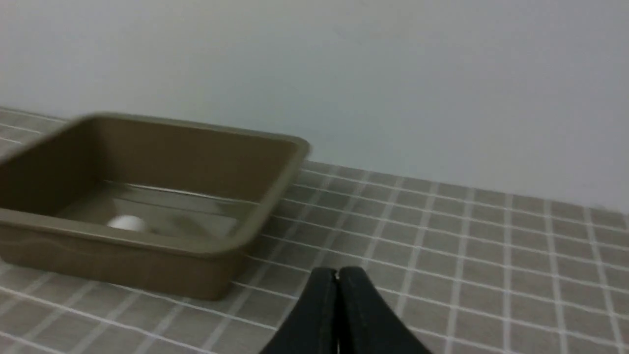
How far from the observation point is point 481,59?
0.500m

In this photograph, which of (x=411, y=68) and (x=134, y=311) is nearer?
(x=134, y=311)

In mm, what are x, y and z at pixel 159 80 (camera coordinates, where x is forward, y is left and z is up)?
(641, 222, 145)

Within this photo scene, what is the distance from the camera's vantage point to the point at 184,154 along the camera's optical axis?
1.752 feet

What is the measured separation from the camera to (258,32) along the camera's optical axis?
1.837ft

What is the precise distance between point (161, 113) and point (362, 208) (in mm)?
345

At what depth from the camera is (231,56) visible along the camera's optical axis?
0.588 metres

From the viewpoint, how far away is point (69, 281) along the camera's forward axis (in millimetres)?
429

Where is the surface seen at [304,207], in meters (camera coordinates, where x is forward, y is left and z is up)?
(0.536, 0.012, -0.032)

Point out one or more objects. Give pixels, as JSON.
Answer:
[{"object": "box", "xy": [206, 246]}]

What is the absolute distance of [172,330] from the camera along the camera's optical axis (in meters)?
0.384

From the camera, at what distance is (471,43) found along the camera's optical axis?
493mm

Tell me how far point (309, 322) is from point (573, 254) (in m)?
0.484

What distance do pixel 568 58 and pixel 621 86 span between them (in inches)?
2.53

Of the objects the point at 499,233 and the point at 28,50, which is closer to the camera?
the point at 499,233

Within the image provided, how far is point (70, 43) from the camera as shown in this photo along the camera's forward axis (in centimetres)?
65.7

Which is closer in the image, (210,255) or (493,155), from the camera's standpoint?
(210,255)

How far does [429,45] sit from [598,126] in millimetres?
210
